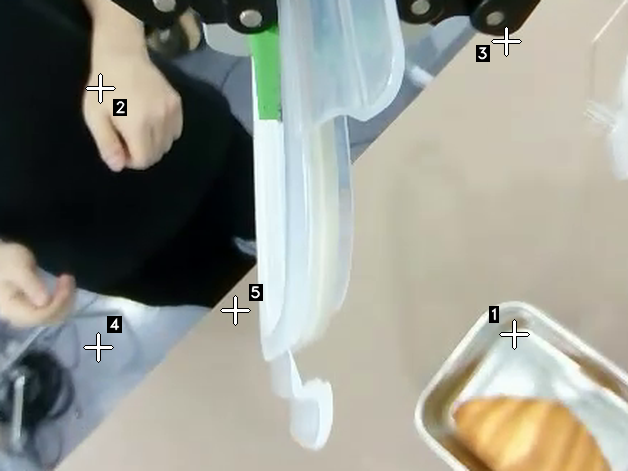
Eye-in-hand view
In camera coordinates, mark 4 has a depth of one hundred eighty-seven centimetres.
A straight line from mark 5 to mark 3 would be forty-one centimetres long.
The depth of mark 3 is fifty-two centimetres.
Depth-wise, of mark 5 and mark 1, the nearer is mark 1.
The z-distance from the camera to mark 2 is fifty-one centimetres.
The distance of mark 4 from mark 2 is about one hundred sixty centimetres.
